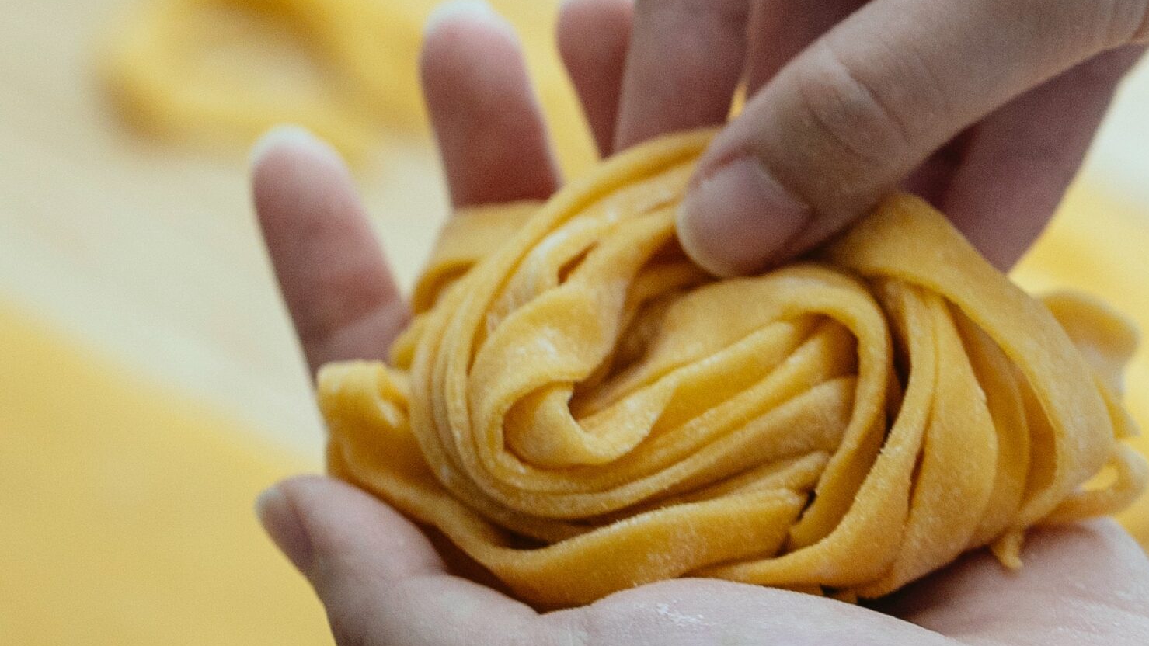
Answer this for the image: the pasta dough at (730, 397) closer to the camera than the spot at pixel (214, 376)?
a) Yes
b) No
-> a
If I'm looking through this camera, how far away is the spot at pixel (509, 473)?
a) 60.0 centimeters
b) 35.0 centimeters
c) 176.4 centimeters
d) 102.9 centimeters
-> b
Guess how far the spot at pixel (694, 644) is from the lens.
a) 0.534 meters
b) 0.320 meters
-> b
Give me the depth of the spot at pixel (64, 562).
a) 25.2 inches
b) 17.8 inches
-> b
